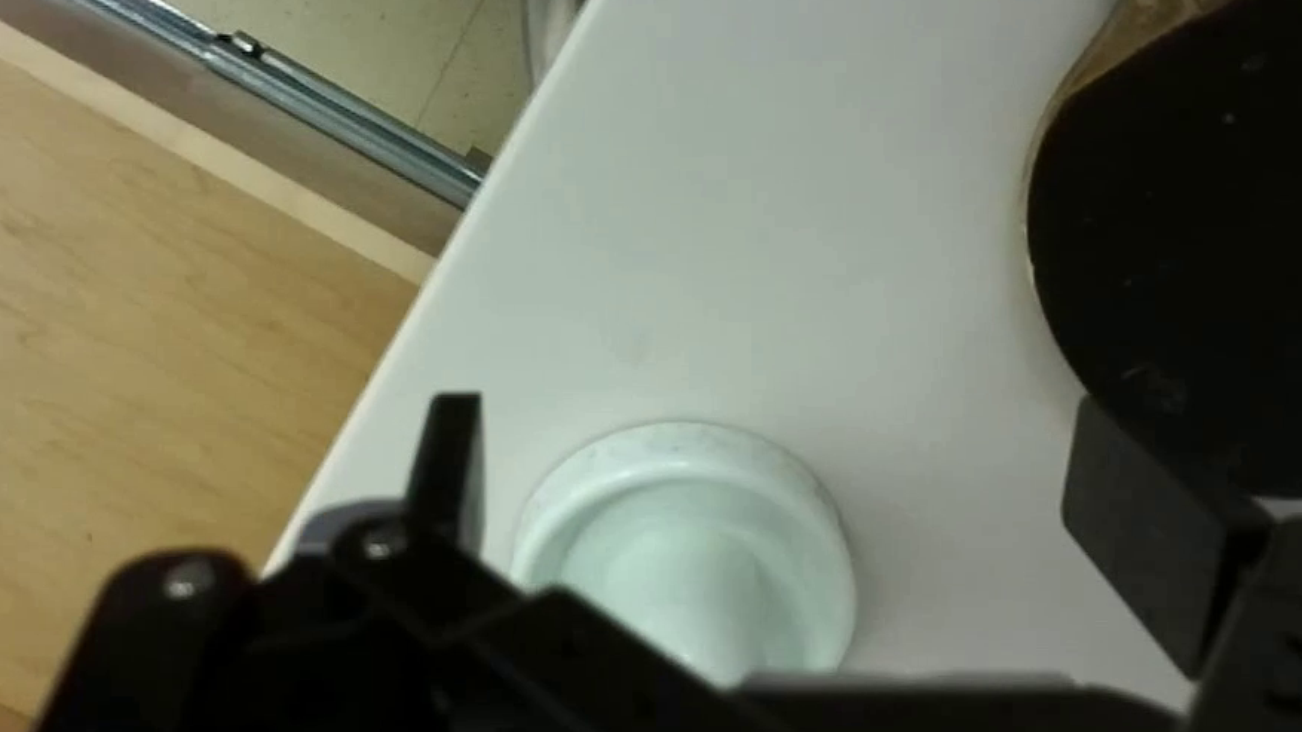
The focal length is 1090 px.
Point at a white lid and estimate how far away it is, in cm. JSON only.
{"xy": [695, 564], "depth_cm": 29.8}
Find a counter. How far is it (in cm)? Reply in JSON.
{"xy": [829, 149], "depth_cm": 27.5}
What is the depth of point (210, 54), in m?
0.398
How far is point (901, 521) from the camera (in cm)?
31.8
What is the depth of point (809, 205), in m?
0.282
